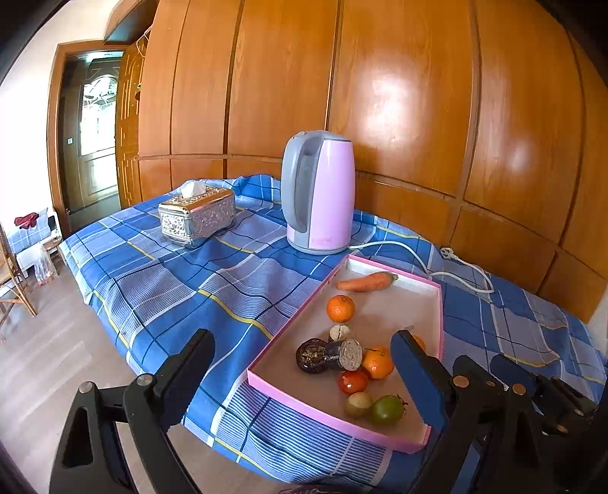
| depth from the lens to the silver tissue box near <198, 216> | 18.3 inches |
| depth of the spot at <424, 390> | 2.9 inches |
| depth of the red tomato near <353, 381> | 8.4 inches |
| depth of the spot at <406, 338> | 4.0 inches |
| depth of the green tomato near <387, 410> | 6.9 inches |
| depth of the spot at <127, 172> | 68.8 inches |
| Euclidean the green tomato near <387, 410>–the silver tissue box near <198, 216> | 19.0 inches |
